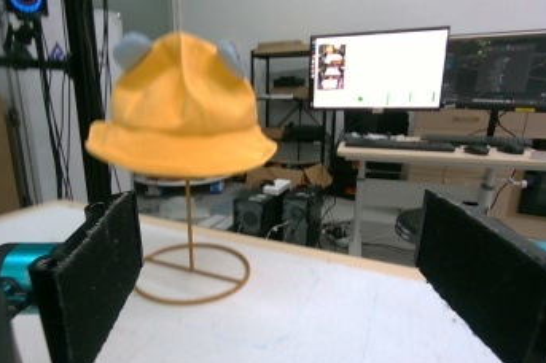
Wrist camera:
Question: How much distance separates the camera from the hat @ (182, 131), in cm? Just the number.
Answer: 33.8

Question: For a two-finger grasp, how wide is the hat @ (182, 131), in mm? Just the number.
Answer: 172

